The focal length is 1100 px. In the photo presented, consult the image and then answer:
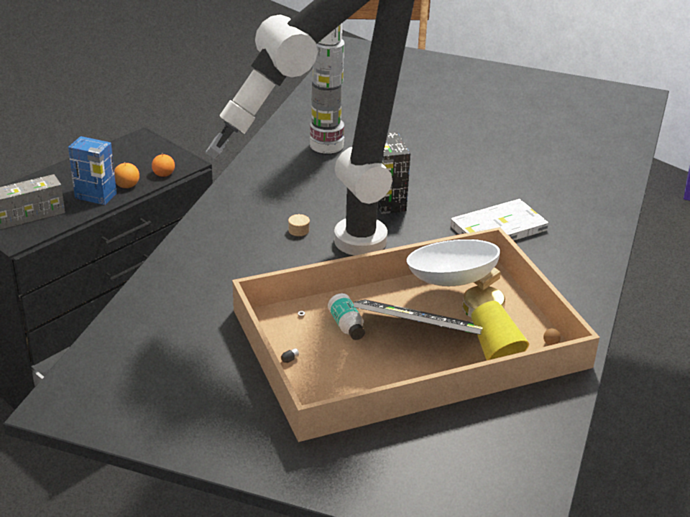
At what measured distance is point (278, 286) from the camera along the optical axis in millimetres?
2234

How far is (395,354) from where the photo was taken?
2132 mm

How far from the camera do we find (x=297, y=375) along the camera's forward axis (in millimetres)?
2074

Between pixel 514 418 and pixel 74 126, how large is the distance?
3187 mm

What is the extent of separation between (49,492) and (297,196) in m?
1.12

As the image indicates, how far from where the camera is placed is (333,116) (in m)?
2.71

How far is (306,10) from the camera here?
2.10 metres

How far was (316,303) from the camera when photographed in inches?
88.89

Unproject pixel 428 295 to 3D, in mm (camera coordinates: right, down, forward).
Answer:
(174, 77, 2290)

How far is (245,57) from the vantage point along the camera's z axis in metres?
5.30

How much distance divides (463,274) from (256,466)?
563mm

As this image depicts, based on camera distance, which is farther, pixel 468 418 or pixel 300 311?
pixel 300 311

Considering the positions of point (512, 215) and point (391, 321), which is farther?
point (512, 215)

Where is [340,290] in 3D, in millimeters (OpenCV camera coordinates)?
(-10, 67, 2296)

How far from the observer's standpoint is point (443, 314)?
2240 mm

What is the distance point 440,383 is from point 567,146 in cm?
107.2
